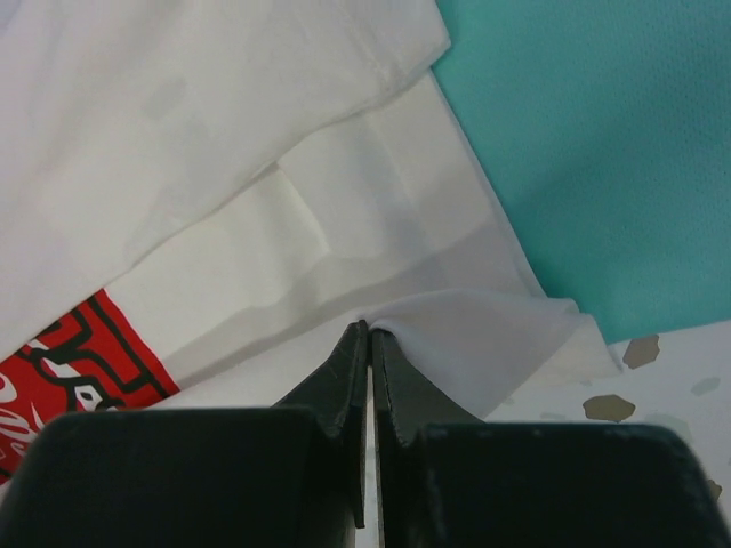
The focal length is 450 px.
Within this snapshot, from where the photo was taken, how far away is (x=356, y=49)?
15.1 cm

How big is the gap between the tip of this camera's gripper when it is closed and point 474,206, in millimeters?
63

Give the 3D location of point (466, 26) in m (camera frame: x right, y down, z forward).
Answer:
(0.029, -0.080, 0.139)

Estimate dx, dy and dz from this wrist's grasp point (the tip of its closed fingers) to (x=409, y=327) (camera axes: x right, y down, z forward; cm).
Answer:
(1.4, -0.1, 1.5)

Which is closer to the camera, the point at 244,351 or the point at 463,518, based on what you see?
the point at 463,518

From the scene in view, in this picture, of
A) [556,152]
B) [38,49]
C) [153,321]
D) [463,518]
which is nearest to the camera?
[463,518]

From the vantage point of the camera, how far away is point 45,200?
228 millimetres

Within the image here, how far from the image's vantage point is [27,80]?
20.3cm

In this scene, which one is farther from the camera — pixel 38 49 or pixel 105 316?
pixel 105 316

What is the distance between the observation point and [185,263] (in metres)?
0.22

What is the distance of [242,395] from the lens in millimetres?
227

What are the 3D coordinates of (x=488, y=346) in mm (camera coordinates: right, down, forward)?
(44, 25, 174)

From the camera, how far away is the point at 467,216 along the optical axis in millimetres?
172

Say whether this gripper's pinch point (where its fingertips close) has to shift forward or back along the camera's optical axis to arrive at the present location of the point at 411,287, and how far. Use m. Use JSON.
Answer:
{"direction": "forward", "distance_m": 0.046}

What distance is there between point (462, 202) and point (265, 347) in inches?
4.97

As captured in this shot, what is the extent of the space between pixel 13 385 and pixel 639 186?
0.37m

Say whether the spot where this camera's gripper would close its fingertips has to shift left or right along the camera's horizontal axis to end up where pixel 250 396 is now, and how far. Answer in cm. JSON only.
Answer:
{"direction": "left", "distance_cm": 6.1}

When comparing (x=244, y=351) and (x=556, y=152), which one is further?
(x=244, y=351)

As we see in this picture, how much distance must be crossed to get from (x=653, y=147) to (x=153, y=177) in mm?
202

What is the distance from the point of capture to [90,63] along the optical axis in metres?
0.19

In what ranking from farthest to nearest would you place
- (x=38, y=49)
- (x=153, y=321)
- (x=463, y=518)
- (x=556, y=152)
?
(x=153, y=321)
(x=38, y=49)
(x=556, y=152)
(x=463, y=518)

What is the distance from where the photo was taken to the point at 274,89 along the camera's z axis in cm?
17.3

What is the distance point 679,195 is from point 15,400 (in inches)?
15.27

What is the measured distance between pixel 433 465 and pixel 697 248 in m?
0.15

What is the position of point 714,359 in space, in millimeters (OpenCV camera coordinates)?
(139, 32, 182)

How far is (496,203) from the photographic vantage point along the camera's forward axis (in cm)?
16.3

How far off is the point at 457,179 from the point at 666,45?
2.85 inches
